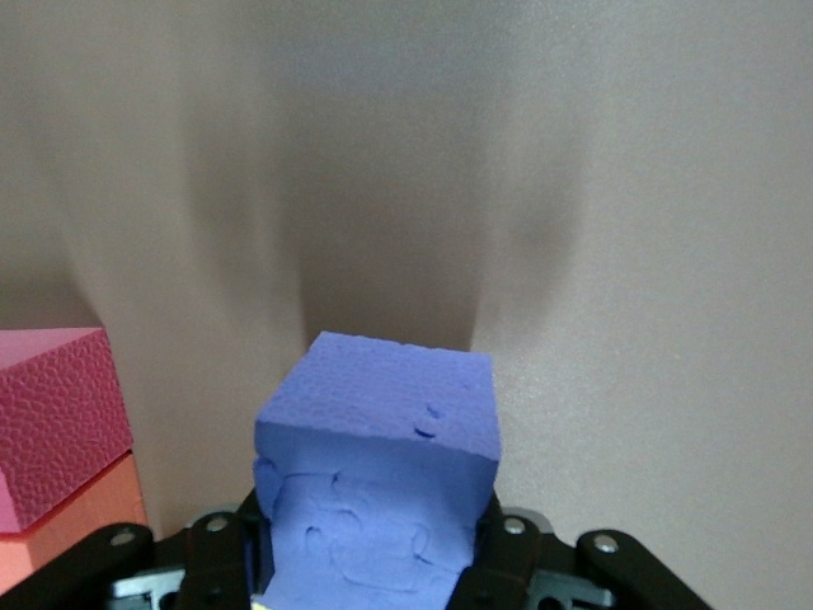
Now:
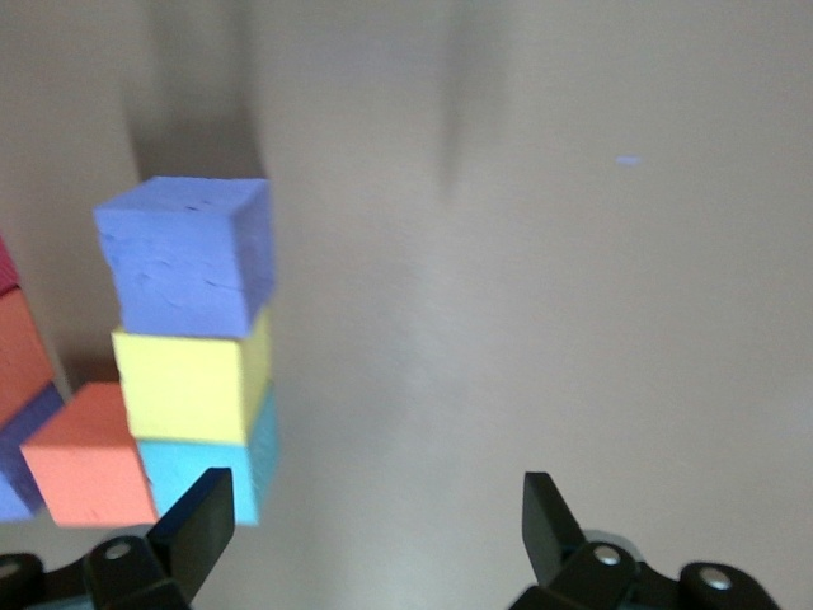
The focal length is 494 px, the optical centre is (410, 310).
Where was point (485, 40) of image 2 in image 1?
[787, 164]
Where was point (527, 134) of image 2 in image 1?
out of view
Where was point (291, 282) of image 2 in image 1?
hidden
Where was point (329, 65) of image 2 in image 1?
[557, 199]
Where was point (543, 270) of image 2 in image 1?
out of view
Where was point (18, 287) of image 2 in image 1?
[130, 452]
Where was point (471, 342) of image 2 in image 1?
[718, 568]
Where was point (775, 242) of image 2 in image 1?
out of view
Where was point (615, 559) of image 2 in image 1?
on the gripper
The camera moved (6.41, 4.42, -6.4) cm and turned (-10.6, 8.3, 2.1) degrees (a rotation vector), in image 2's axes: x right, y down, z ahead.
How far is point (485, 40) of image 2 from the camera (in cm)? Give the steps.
Same point in image 1: (787, 164)
Lens distortion: small
Corrected for the turn = (787, 164) rotated by (10.6, -8.3, -2.1) degrees = (700, 65)
Disparity in x = 700 - 485 = 215 px
Pixels from centre = 700 - 410 = 290 px
Depth = (focal length × move right - pixels from centre × move ahead) / disparity = (494 × 6.41 - 290 × (-6.4)) / 215 = (3166.54 - (-1856)) / 215 = 5022.54 / 215 = 23.4 cm
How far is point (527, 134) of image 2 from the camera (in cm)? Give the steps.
Same point in image 1: out of view, so can't triangulate
Depth ≈ 25.1 cm
